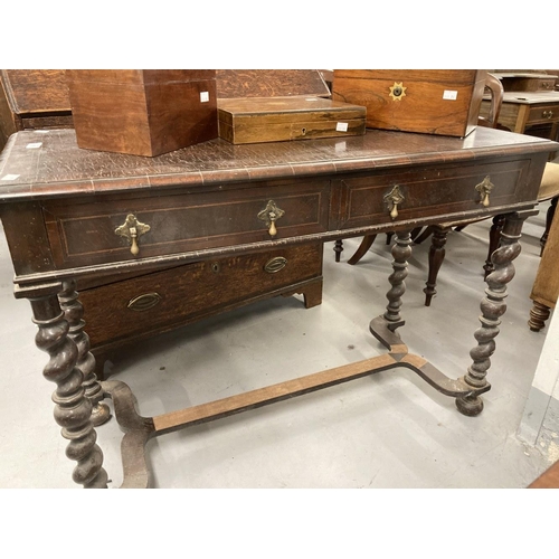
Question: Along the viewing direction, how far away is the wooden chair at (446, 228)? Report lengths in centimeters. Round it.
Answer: 211

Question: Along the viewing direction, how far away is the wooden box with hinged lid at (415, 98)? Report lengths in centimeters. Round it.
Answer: 149

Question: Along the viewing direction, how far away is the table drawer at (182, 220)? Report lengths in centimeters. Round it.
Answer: 123

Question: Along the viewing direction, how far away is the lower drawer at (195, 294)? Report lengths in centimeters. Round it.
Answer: 192

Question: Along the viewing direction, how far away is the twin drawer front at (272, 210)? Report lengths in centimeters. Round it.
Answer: 128

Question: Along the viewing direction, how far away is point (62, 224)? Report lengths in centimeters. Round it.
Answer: 116

